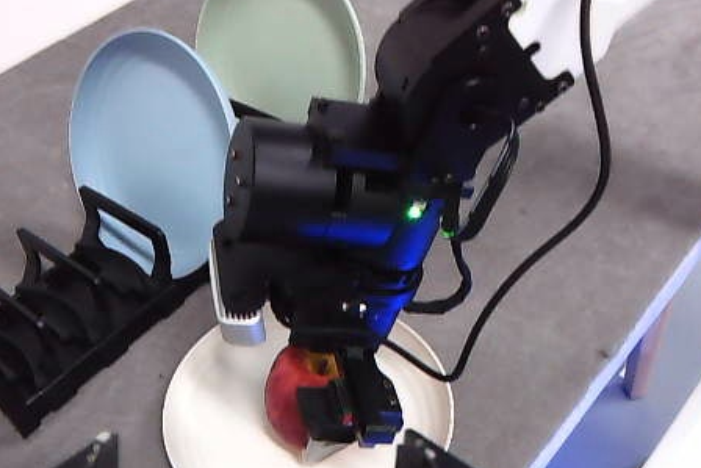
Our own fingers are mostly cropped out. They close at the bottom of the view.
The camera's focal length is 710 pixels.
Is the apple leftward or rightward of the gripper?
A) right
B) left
A) right
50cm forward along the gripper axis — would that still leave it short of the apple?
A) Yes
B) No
B) No
